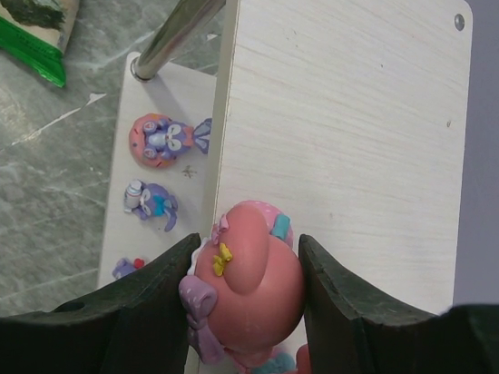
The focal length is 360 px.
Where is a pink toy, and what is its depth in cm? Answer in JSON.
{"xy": [241, 289], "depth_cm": 11.0}
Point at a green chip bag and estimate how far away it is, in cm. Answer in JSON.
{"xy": [25, 18], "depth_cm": 35.7}
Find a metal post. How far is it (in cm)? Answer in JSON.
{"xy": [203, 0], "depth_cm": 25.3}
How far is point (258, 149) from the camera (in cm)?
17.1
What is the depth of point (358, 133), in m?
0.208
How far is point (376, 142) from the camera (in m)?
0.216
